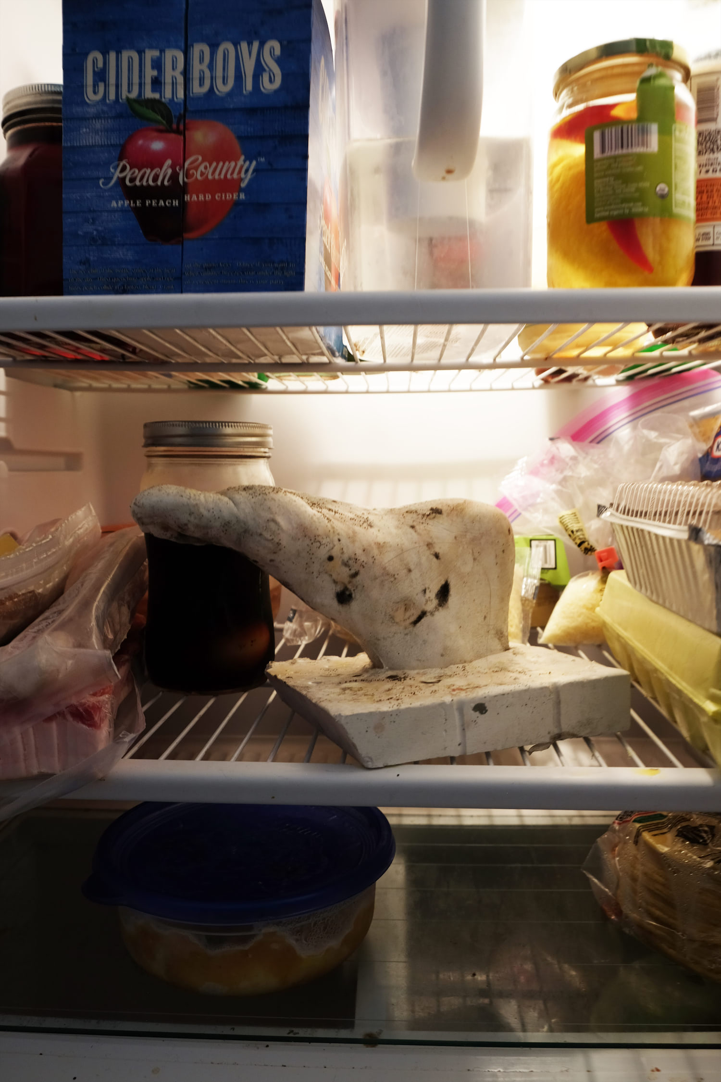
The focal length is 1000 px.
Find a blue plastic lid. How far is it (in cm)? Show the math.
Position in the image: (238, 860)
Edges: (93, 869), (393, 851)
Apparent span = √((393 − 93)² + (869 − 851)²) = 301 px
Actual span ≈ 18.7 cm
Depth = focal length × actual span ÷ apparent span = 1000 × 18.7 ÷ 301 = 62.1 cm
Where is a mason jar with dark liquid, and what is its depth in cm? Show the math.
Position in the image: (205, 577)
Edges: (203, 421), (207, 694)
Apparent span = √((207 − 203)² + (694 − 421)²) = 273 px
Actual span ≈ 16.5 cm
Depth = focal length × actual span ÷ apparent span = 1000 × 16.5 ÷ 273 = 60.4 cm
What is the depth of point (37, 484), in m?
0.733
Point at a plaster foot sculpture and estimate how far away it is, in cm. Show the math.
Position in the image: (400, 624)
Edges: (162, 486), (620, 728)
Apparent span = √((620 − 162)² + (728 − 486)²) = 518 px
Actual span ≈ 28.6 cm
Depth = focal length × actual span ÷ apparent span = 1000 × 28.6 ÷ 518 = 55.2 cm
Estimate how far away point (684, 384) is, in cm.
76.4
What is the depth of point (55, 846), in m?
0.735
